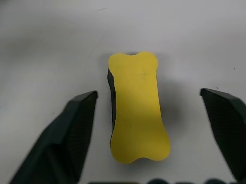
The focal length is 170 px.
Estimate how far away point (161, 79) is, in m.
0.135
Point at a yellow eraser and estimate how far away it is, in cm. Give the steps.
Pixel: (138, 107)
Opposite edges: (132, 55), (141, 158)
Size in pixels = √((141 − 132)² + (158 − 55)²) = 103 px
Real size ≈ 6.9 cm
Depth = focal length × real size ÷ size in pixels = 170 × 6.9 ÷ 103 = 11.4 cm
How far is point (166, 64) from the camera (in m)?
0.140
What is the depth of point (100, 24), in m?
0.147
